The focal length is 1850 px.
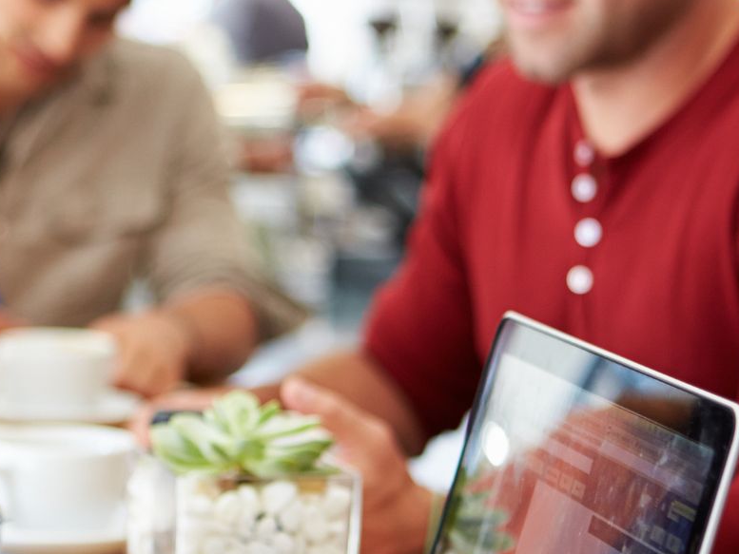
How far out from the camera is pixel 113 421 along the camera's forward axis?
187 cm

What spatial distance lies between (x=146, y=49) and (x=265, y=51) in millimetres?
4563

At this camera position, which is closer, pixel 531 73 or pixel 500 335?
pixel 500 335

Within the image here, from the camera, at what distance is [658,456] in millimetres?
759

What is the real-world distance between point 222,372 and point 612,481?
156 centimetres

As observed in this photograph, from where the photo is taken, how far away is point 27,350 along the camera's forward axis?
186 cm

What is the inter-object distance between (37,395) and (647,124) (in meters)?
0.67

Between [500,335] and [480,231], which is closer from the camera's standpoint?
[500,335]

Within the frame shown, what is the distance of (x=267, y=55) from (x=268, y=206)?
0.93 meters

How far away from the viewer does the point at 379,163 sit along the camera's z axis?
495 centimetres

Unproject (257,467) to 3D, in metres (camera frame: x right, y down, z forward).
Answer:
(-0.07, 0.12, 1.15)

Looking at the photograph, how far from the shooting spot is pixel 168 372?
6.86ft

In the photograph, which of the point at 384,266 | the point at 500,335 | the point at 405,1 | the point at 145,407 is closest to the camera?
the point at 500,335

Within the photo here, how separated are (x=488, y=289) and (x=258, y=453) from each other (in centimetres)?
88

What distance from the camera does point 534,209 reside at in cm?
196

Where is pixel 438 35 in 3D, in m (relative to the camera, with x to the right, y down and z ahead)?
(0.21, -0.73, 5.64)

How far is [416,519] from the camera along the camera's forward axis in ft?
4.44

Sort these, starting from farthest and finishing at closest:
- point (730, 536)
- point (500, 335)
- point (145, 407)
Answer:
point (145, 407) > point (730, 536) > point (500, 335)

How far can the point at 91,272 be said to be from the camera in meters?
2.55

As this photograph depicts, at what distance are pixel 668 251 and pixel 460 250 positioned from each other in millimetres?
383

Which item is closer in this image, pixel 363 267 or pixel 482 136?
pixel 482 136

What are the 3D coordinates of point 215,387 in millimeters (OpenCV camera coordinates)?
(-189, 135, 2258)

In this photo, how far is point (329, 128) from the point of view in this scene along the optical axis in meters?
5.61
